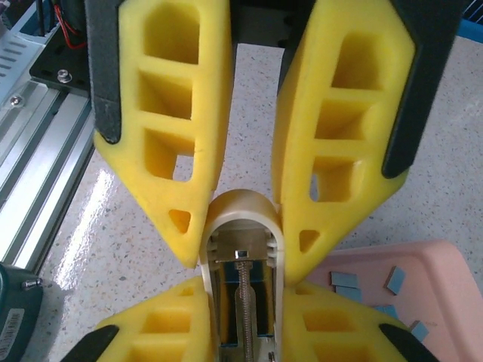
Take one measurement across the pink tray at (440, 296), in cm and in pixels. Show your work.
Real span ~ 8.2 cm
Edges: (398, 314), (443, 240)
Apparent span = sqrt((443 - 398)**2 + (314 - 240)**2) = 87 px
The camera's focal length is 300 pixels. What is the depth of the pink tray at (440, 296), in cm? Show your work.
Distance = focal length * real span / apparent span = 300 * 8.2 / 87 = 28.3 cm
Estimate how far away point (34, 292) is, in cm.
21.3
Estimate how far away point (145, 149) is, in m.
0.06
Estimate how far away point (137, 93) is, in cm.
5.9
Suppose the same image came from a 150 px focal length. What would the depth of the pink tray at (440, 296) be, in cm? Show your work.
Distance = focal length * real span / apparent span = 150 * 8.2 / 87 = 14.1 cm
